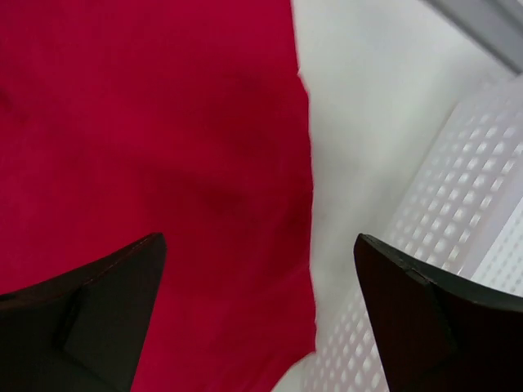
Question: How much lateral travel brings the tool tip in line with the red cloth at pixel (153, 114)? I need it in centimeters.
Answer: Left by 6.6 centimetres.

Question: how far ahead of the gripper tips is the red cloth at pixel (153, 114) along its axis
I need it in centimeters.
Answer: 8.5 centimetres.

